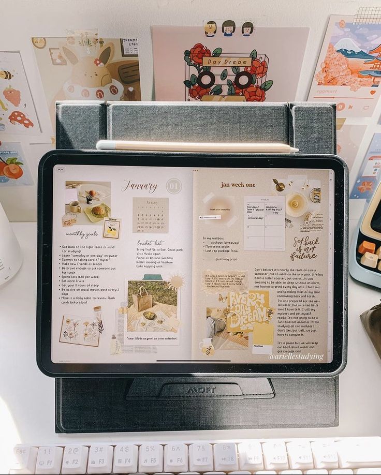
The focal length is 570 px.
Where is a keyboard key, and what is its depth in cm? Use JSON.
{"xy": [150, 458], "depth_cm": 43.0}
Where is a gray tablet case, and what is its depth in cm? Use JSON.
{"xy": [195, 390], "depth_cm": 49.0}
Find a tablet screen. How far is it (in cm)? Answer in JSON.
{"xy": [192, 265], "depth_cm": 46.0}
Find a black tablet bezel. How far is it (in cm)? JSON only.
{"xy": [192, 163], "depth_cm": 45.4}
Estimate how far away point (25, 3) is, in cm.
45.1
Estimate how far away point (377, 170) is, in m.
0.588
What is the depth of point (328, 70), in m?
0.496
